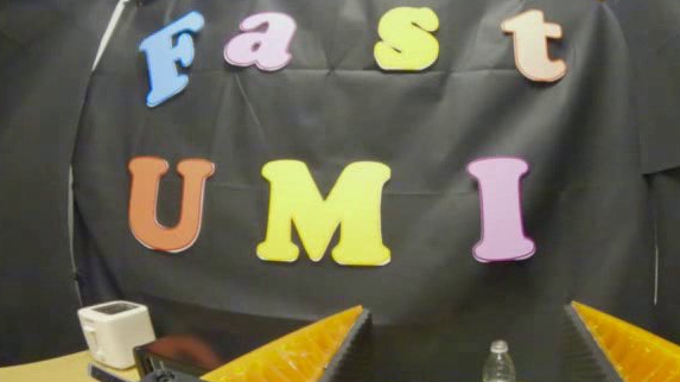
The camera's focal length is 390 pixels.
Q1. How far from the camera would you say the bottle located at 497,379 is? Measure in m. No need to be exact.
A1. The bottle located at 497,379 sits about 0.57 m away.

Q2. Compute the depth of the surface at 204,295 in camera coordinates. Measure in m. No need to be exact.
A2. It's about 1.03 m away.

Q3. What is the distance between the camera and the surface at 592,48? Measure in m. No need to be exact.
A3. About 0.92 m.

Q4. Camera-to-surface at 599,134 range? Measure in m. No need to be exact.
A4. I'd estimate 0.88 m.

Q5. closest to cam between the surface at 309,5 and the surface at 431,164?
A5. The surface at 431,164 is the nearer one.

